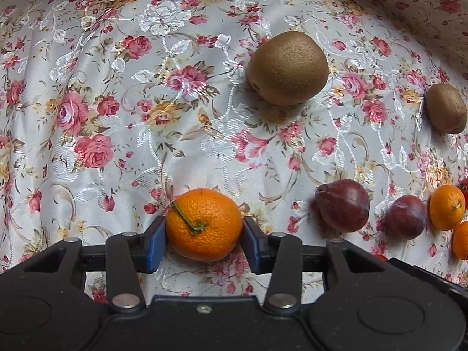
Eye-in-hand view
Question: In this frame rotated by 180 degrees, is the plum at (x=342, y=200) to the left or right of the mandarin at (x=203, y=221)?
Answer: Left.

Question: If one sentence says the plum is not left of centre and another says the plum is not right of centre, which sentence is correct, the second or the first?
Answer: The first.

